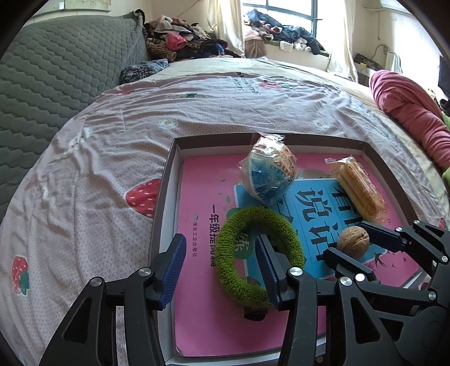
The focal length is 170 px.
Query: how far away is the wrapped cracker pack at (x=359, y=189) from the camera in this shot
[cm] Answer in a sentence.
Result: The wrapped cracker pack at (x=359, y=189) is at a depth of 15.1 cm.
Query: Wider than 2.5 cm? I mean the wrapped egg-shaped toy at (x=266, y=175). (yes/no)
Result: Yes
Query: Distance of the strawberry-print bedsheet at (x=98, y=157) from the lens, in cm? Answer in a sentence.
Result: From the lens, the strawberry-print bedsheet at (x=98, y=157) is about 22.7 cm away.
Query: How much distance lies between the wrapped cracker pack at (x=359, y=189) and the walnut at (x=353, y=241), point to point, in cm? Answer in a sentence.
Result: As the crow flies, the wrapped cracker pack at (x=359, y=189) to the walnut at (x=353, y=241) is 7.4 cm.
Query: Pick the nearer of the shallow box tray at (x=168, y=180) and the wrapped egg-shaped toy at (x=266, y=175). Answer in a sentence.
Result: For the shallow box tray at (x=168, y=180) versus the wrapped egg-shaped toy at (x=266, y=175), closer to the camera is the wrapped egg-shaped toy.
